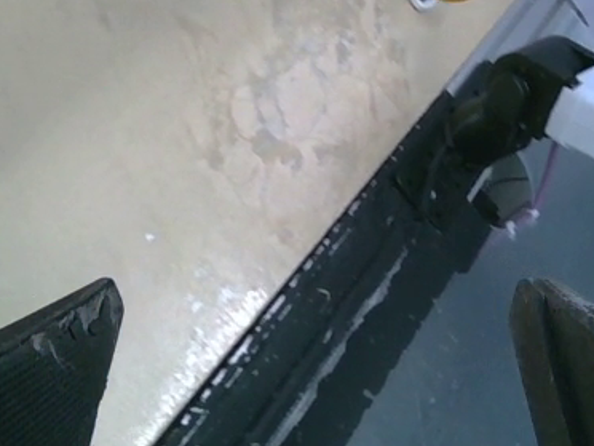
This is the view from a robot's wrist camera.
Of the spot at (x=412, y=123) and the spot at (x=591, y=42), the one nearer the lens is the spot at (x=412, y=123).
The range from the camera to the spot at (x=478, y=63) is 70.0cm.
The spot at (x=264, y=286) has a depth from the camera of 53.1cm.
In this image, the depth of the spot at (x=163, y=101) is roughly 52.3cm.
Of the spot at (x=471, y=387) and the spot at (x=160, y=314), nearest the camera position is the spot at (x=160, y=314).
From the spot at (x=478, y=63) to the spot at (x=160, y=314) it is 42.2cm.
